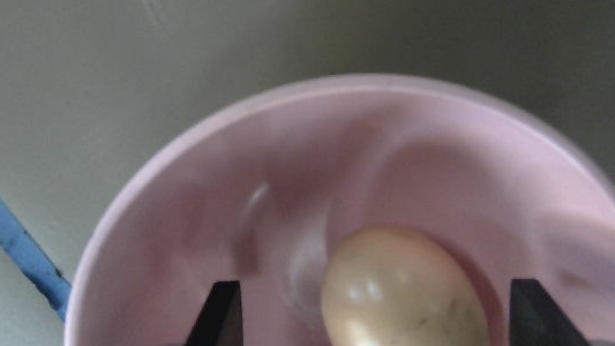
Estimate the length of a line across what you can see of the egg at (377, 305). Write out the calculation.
Real size ≈ 4.5 cm
Edges: (321, 305), (481, 305)
Apparent size = 481 − 321 = 160 px
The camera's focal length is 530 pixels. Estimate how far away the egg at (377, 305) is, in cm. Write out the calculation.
Distance = focal length × real size / apparent size = 530 × 4.5 / 160 = 14.9 cm
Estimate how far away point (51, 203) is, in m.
0.17
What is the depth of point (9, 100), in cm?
16.3
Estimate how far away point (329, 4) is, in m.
0.16
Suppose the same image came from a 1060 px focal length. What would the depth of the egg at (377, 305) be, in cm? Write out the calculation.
Distance = focal length × real size / apparent size = 1060 × 4.5 / 160 = 29.8 cm
